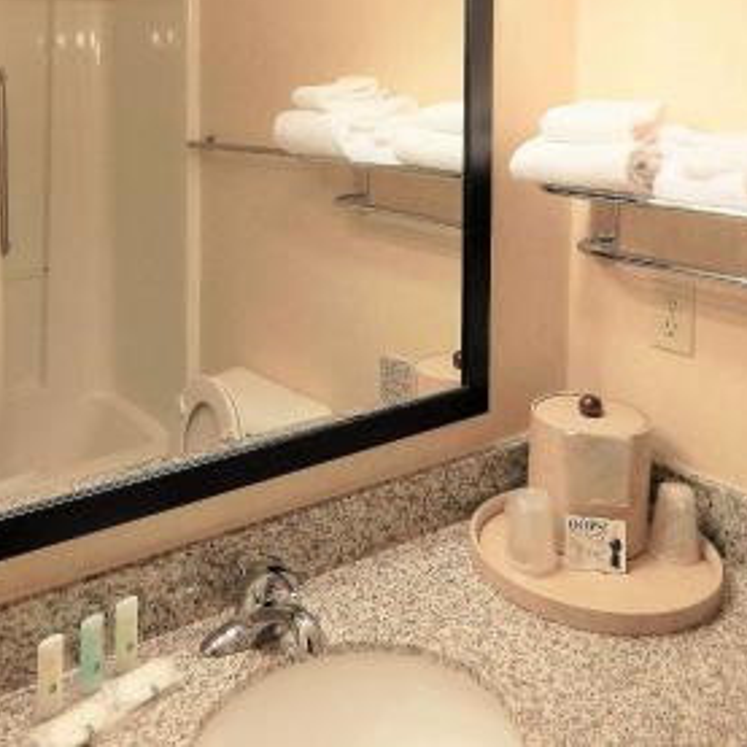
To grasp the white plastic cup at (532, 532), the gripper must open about 0.06 metres.
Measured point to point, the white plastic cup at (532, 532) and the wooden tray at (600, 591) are 0.11 metres apart.
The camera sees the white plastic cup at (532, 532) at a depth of 1.62 metres.
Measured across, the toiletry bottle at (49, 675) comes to 0.02 metres.
